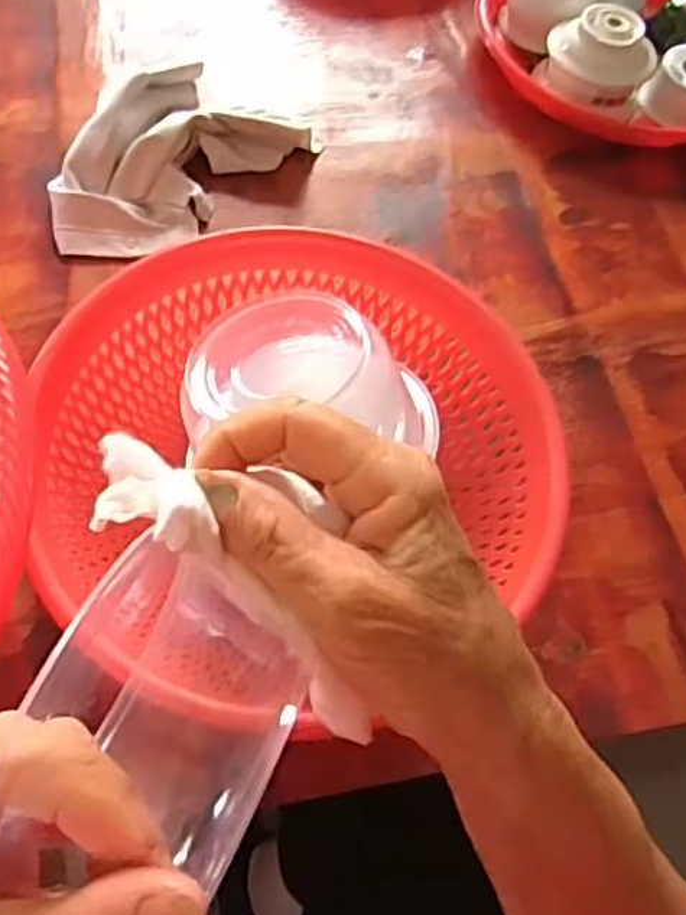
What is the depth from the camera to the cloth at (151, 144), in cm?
58.6
